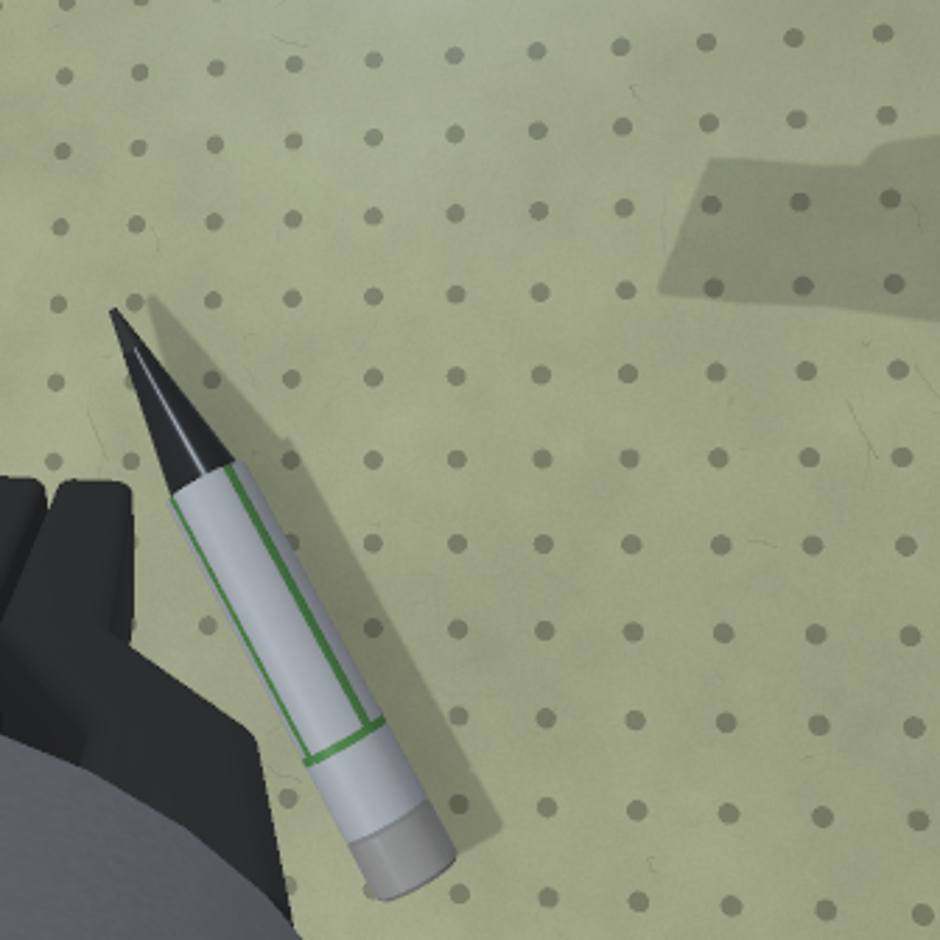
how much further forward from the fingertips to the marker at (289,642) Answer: Approximately 8.2cm.
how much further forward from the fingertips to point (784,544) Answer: Approximately 9.6cm.
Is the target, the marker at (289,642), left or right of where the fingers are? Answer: The marker at (289,642)? right.
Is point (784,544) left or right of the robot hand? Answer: Hmm, right.
